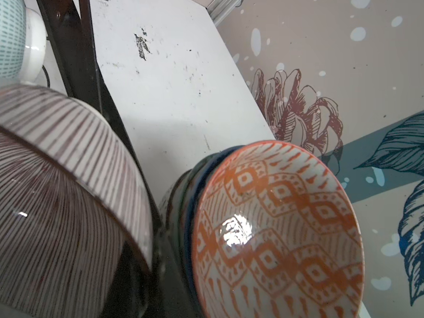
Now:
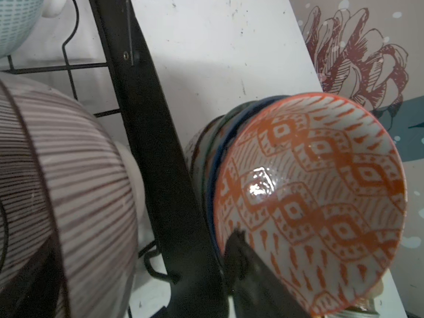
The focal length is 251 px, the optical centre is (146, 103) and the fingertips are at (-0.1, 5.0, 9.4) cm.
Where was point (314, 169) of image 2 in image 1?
[279, 214]
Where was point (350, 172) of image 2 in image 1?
[309, 212]
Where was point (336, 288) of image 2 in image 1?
out of view
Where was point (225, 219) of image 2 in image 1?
[205, 277]
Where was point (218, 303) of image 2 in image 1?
out of view
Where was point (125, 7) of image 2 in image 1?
[95, 74]
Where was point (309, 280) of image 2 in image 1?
out of view
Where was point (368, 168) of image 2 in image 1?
[323, 206]
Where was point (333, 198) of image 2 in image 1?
[301, 240]
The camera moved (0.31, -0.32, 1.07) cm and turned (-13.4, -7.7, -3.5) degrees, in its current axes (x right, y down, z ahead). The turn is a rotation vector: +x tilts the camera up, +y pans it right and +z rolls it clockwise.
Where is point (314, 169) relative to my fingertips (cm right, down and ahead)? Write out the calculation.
In image 1: (279, 214)
Lens distortion: small
Without the rotation = (279, 214) rotated by (13.4, 7.7, 3.5) degrees = (307, 164)
Parallax in x = 307 − 314 = -7 px, too small to triangulate
Depth by eye ≈ 18.2 cm
Right of the camera ≈ 12.3 cm
Down from the camera ≈ 4.6 cm
Offset = (right, down, depth) − fingertips = (12.3, 4.6, 18.2) − (-0.1, 5.0, 9.4) = (12.4, -0.4, 8.8) cm
Is that point where the fingertips would close? no
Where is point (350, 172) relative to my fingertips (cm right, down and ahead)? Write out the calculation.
In image 1: (309, 212)
Lens distortion: small, but non-square pixels can throw off triangulation
Depth by eye ≈ 16.8 cm
Right of the camera ≈ 13.7 cm
Down from the camera ≈ 4.4 cm
Offset = (right, down, depth) − fingertips = (13.7, 4.4, 16.8) − (-0.1, 5.0, 9.4) = (13.8, -0.6, 7.4) cm
Is that point where the fingertips would close? no
